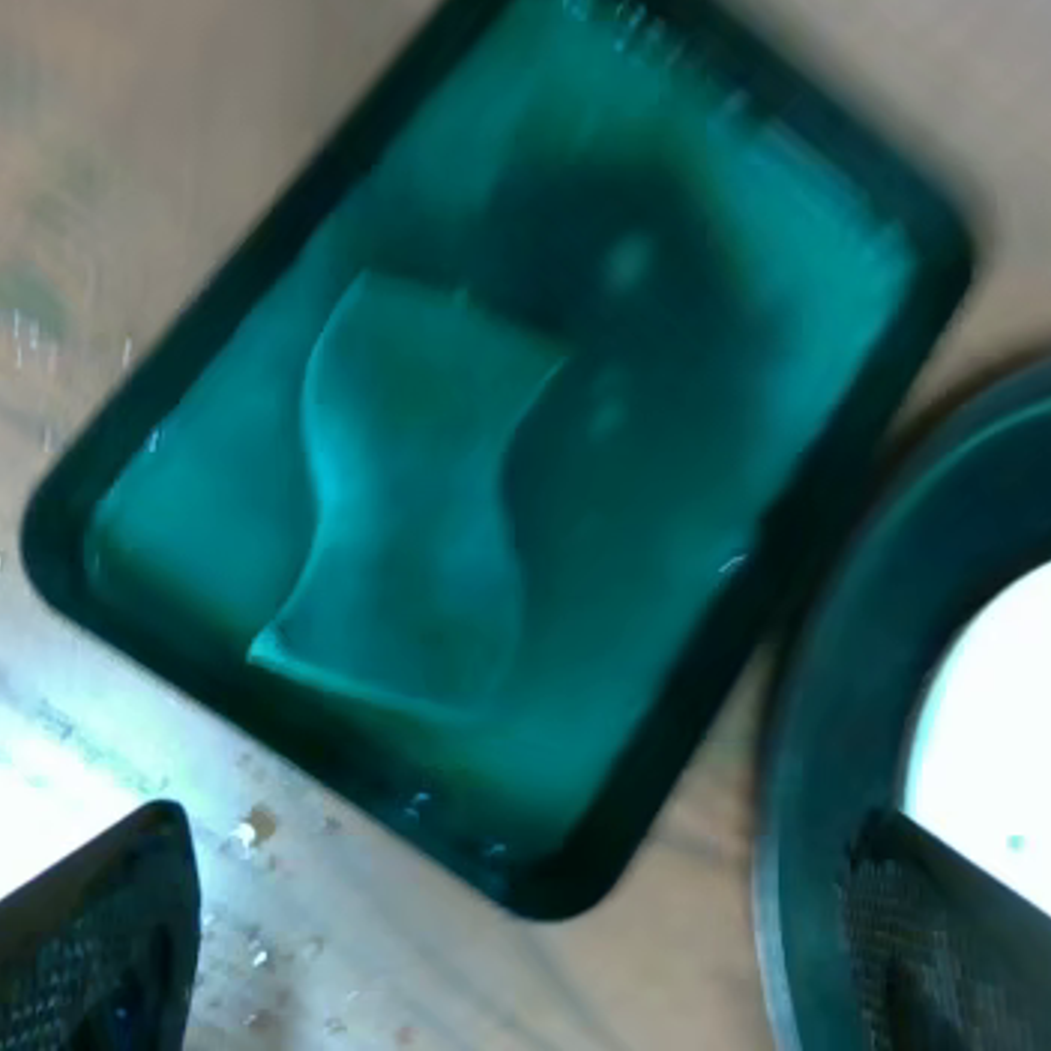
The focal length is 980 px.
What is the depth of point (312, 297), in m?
0.300
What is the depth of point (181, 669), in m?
0.281
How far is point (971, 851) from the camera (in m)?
0.335
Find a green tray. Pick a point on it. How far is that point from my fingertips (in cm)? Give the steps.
Where the fingertips would meet: pixel (511, 857), depth ≈ 9.5 cm
Green tray: pixel (450, 501), depth ≈ 30.3 cm
Forward = object depth − fingertip depth = 30.3 − 9.5 = 20.8 cm
Right of the fingertips ≈ -2.1 cm
Down from the fingertips ≈ -3.7 cm
Total distance = √(forward² + right² + down²) = √(20.8² + (-2.1)² + (-3.7)²) = 21.2 cm
